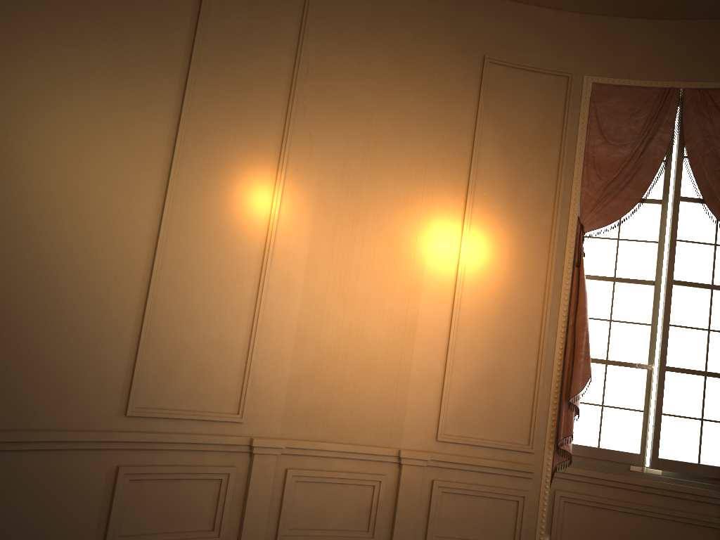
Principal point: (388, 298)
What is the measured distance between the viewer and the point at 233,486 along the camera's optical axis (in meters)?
3.70

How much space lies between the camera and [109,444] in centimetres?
324

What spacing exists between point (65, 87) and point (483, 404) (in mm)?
3141

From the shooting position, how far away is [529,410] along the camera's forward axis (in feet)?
14.4

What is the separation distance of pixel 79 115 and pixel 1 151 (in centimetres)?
43

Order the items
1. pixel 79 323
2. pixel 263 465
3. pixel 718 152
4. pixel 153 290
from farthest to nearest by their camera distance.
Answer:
pixel 718 152
pixel 263 465
pixel 153 290
pixel 79 323

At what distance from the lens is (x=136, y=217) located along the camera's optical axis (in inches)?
132

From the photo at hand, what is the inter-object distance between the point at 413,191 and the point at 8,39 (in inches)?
98.1

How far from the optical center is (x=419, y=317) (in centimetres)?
432

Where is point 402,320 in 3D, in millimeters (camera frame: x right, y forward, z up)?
(94, 4285, -148)

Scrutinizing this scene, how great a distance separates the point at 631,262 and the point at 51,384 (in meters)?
3.89

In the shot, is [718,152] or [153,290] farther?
[718,152]

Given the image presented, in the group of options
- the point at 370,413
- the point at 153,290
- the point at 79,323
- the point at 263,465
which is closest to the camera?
the point at 79,323

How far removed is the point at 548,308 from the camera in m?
4.44

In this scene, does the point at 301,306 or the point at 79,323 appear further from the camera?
the point at 301,306

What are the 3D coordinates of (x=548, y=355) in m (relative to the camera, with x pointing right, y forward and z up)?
(1.14, 4.43, -0.40)

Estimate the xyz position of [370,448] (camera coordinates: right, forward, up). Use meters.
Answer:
(-0.12, 4.11, -0.98)

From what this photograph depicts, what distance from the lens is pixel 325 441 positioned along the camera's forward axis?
4.04m

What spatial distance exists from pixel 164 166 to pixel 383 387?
1.95m

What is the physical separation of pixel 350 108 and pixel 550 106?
1530mm

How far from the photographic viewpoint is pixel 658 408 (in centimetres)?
436

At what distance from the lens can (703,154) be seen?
4443 millimetres

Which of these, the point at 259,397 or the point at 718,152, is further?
the point at 718,152
